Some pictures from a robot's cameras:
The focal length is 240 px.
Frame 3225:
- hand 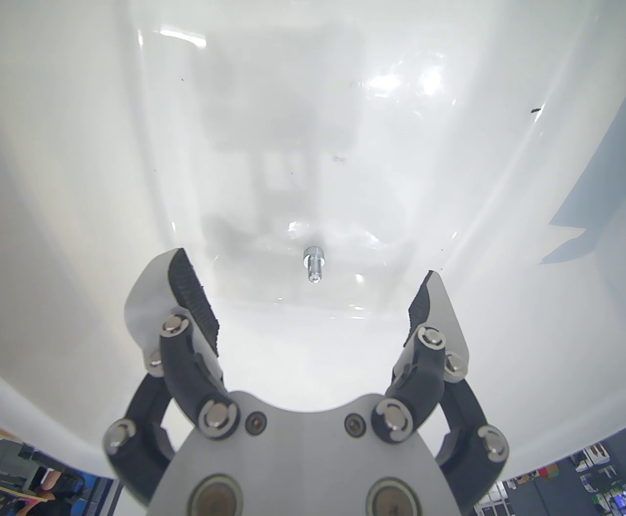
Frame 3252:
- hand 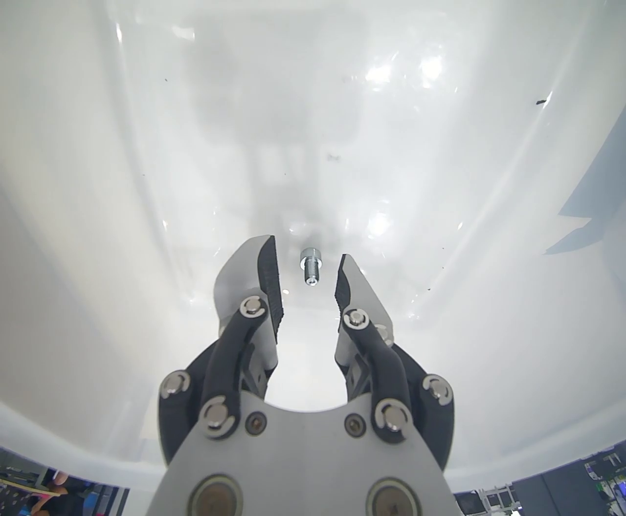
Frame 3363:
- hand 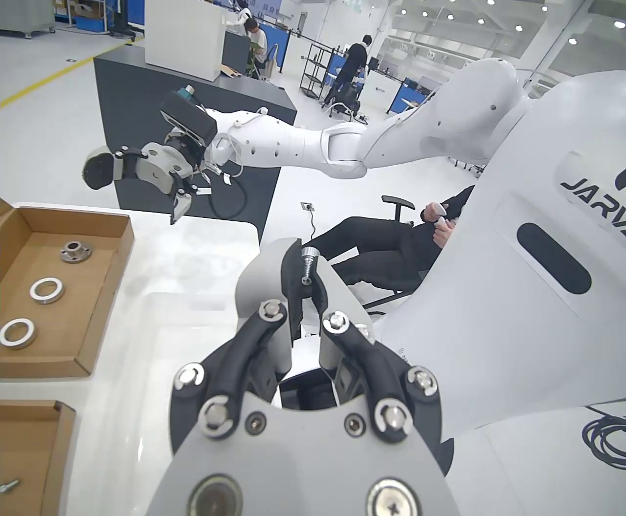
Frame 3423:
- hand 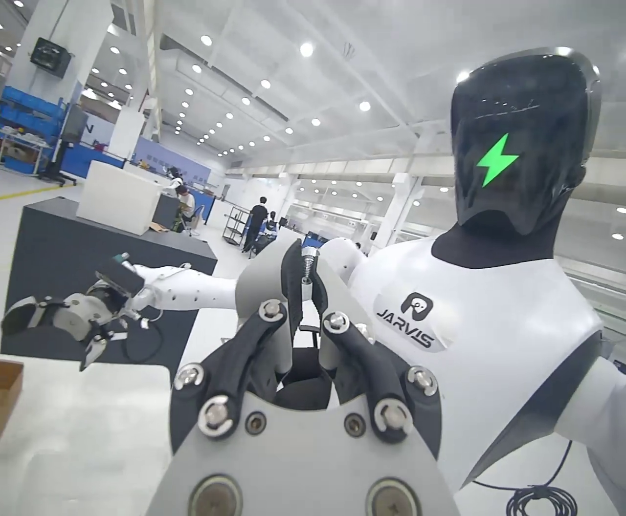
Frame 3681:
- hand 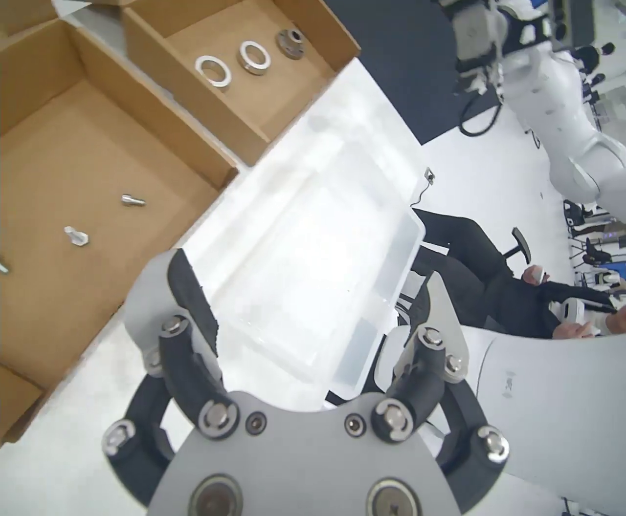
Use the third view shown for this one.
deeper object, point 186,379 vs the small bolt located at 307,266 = small bolt located at 307,266
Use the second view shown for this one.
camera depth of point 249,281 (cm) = 10.0
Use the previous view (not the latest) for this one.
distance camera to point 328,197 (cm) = 815.6
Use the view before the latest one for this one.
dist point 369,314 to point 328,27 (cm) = 563.8
